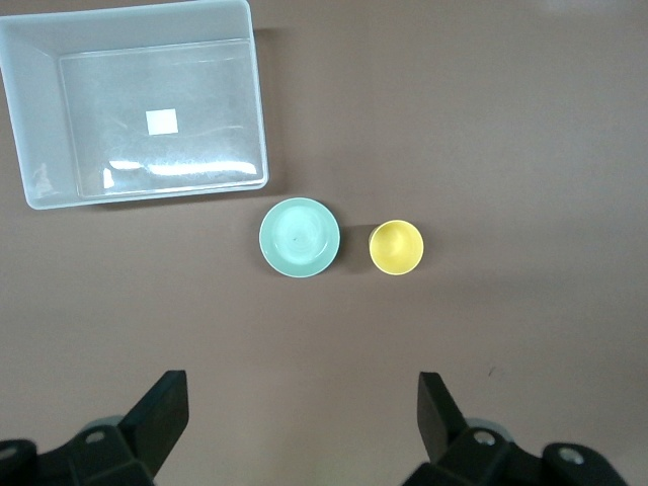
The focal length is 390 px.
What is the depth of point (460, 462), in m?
0.093
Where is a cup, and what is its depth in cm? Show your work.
Location: (396, 248)
Edge pixels: (369, 247), (423, 247)
Apparent size = 423 - 369 = 54 px
Physical size ~ 8.2 cm
Distance from the camera = focal length * physical size / apparent size = 390 * 8.2 / 54 = 59.2 cm
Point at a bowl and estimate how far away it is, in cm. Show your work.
Location: (300, 237)
Edge pixels: (259, 237), (340, 237)
Apparent size = 340 - 259 = 81 px
Physical size ~ 12.5 cm
Distance from the camera = focal length * physical size / apparent size = 390 * 12.5 / 81 = 60.2 cm
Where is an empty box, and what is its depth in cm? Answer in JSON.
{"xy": [35, 133], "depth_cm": 53.6}
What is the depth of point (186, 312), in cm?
63.8
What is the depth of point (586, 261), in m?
0.647
